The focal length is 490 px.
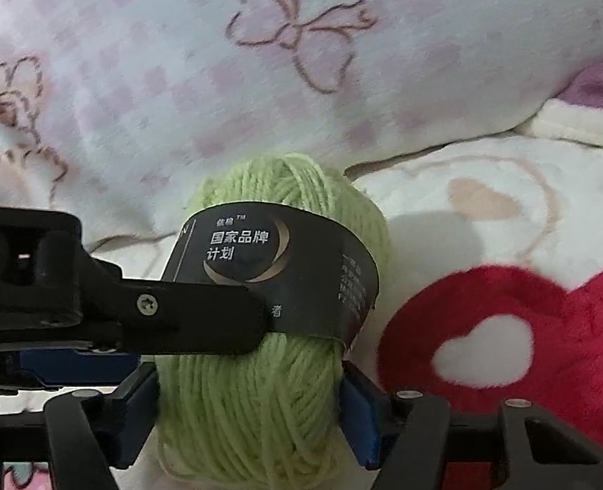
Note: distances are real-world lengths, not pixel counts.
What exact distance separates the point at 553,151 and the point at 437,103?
0.213ft

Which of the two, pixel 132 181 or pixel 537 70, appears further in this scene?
pixel 132 181

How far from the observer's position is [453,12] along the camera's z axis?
0.213 metres

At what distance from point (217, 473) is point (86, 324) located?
5.6 cm

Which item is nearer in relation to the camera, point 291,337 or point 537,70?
point 291,337

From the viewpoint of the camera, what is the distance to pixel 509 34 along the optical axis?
0.213m

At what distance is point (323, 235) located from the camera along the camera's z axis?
0.457 ft

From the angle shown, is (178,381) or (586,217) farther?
(586,217)

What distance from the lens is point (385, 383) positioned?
178 mm

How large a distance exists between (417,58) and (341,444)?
0.180 meters

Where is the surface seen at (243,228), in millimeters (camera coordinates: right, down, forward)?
(-16, -5, 138)

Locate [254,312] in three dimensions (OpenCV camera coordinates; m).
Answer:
(-0.011, 0.016, 0.118)

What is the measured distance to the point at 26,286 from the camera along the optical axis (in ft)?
0.240

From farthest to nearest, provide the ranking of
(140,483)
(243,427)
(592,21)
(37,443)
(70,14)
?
(70,14) > (592,21) > (140,483) > (243,427) > (37,443)

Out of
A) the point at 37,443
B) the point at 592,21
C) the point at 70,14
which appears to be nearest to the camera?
the point at 37,443

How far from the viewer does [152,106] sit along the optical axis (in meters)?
0.259

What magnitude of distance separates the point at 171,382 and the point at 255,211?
5.3 cm

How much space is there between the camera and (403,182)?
249 millimetres

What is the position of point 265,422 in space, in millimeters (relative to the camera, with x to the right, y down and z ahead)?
(-8, 43, 115)

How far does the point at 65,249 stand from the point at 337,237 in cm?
8.1

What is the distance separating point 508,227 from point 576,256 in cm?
3.5

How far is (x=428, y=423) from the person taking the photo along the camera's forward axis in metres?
0.086

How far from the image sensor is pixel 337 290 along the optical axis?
0.434 ft
